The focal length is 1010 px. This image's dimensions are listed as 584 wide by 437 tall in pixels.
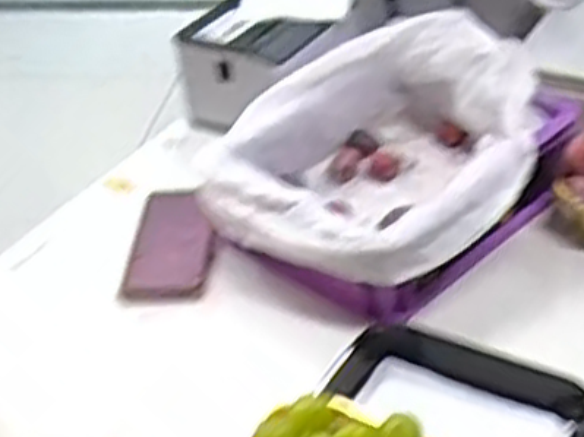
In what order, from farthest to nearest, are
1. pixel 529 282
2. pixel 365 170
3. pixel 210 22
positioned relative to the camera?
1. pixel 210 22
2. pixel 365 170
3. pixel 529 282

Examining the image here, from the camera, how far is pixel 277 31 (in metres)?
1.105

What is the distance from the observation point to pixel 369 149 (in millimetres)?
1032

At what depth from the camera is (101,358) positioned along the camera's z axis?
0.878m

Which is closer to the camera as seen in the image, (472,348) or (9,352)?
(472,348)

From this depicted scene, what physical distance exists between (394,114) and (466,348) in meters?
0.343

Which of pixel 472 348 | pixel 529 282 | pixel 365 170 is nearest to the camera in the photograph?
pixel 472 348

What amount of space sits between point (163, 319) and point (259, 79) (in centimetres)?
30.3

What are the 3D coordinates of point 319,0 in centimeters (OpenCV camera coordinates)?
(3.1, -24.3, 113.5)

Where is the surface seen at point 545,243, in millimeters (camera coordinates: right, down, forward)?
(237, 23, 932)

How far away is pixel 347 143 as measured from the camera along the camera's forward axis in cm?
101.9

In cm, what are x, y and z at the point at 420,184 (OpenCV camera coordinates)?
(12.9, -3.4, 101.0)

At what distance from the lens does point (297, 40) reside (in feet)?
3.609

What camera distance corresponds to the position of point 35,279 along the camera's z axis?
0.941m

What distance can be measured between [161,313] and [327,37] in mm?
376

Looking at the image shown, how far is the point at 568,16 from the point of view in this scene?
1151 millimetres

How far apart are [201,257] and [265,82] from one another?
0.756 ft

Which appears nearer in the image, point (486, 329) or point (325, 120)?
point (486, 329)

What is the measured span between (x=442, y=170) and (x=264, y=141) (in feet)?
0.630

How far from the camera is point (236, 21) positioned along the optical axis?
1.132 meters

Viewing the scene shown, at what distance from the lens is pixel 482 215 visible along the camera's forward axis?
848 mm

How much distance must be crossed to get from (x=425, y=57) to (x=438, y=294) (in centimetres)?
28.2

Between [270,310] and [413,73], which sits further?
[413,73]
